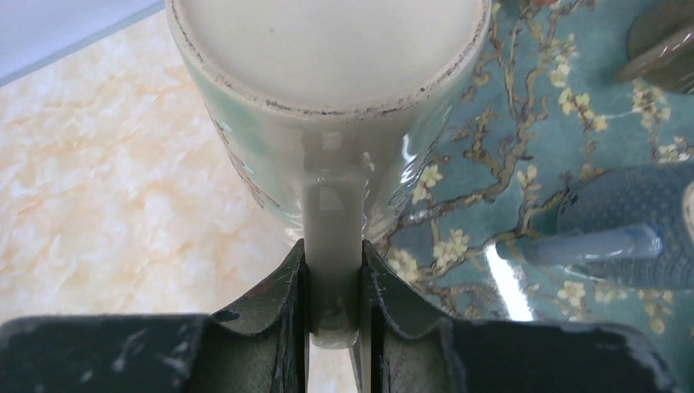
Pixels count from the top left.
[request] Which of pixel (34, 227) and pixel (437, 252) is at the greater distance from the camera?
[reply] Pixel (34, 227).
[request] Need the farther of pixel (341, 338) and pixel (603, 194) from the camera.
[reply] Pixel (603, 194) is more distant.
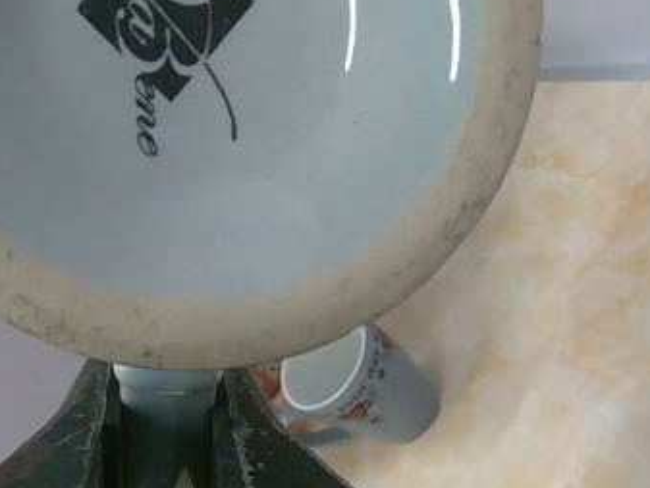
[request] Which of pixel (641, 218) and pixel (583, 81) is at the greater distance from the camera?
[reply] Pixel (583, 81).
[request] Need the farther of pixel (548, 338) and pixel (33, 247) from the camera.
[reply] Pixel (548, 338) is more distant.
